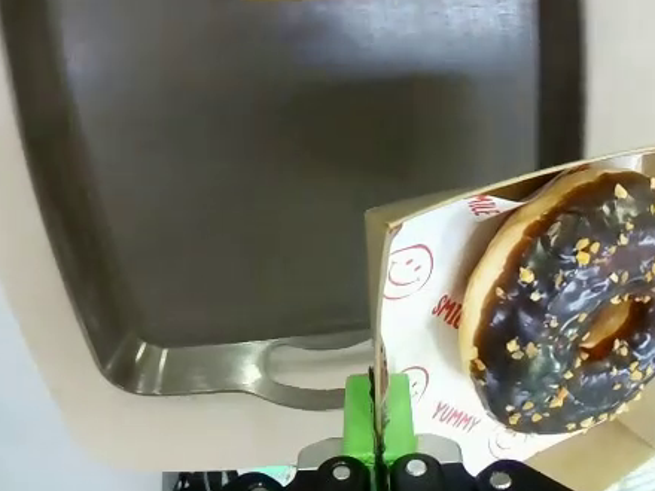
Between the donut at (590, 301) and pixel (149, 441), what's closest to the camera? the donut at (590, 301)
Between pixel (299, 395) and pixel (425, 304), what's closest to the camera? pixel (425, 304)
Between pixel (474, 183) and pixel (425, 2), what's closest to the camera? pixel (425, 2)
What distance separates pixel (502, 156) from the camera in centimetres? 28.0cm
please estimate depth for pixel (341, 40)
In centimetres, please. 25.2cm
